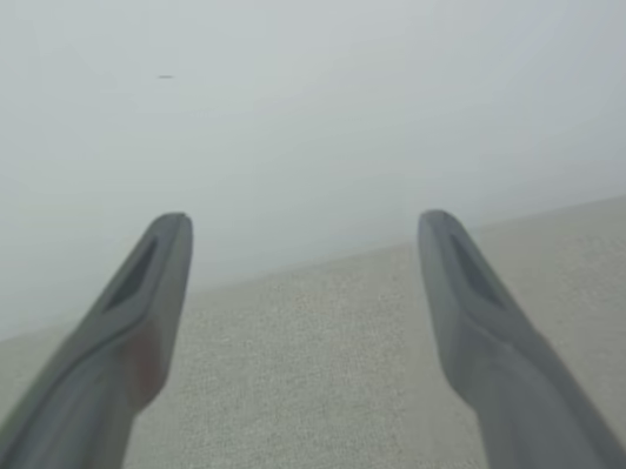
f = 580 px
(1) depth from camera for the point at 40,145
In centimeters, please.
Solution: 59.6 cm
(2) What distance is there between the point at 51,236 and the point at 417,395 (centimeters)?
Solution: 47.2 cm
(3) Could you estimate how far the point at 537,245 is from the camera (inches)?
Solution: 17.9 in
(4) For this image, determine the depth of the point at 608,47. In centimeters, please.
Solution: 60.6 cm
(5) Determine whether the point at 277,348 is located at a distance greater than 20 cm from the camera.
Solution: yes
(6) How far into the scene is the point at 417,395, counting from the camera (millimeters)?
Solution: 342 mm
